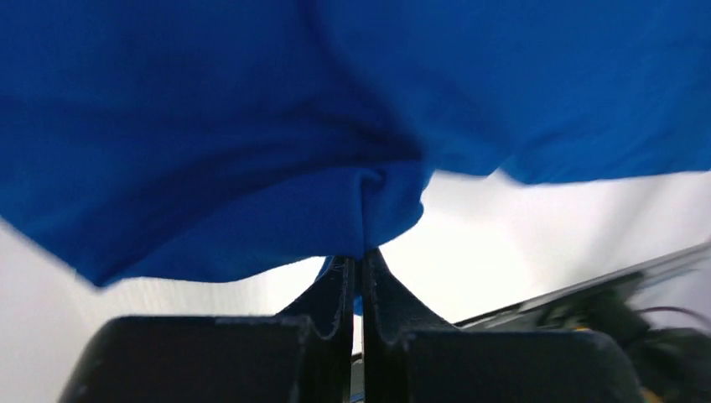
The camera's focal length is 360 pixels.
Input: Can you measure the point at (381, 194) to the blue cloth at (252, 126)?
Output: The actual distance between the point at (381, 194) and the blue cloth at (252, 126) is close to 2.8 inches.
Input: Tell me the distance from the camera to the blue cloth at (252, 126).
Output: As far as I can tell, the blue cloth at (252, 126) is 6.6 inches from the camera.
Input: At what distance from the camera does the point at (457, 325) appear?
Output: The camera's distance to the point at (457, 325) comes out to 14.8 inches.
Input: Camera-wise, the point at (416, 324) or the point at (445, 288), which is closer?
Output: Weighing the point at (416, 324) against the point at (445, 288) for camera distance, the nearer is the point at (416, 324).
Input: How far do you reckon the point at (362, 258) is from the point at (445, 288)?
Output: The direct distance between the point at (362, 258) and the point at (445, 288) works out to 8.9 inches.
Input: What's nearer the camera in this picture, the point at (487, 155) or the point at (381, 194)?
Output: Comparing the point at (487, 155) and the point at (381, 194), the smaller distance from the camera belongs to the point at (381, 194).
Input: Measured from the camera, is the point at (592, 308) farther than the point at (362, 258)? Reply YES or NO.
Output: YES
